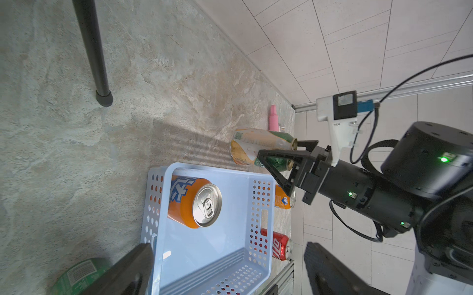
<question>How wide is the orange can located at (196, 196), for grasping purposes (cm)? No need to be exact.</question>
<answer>~7 cm</answer>
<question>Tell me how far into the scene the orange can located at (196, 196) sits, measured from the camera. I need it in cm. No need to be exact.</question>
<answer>~21 cm</answer>
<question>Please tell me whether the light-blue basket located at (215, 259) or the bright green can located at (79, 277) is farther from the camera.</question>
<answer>the light-blue basket</answer>
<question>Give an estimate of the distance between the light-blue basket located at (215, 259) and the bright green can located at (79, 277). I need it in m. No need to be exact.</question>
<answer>~0.27 m</answer>
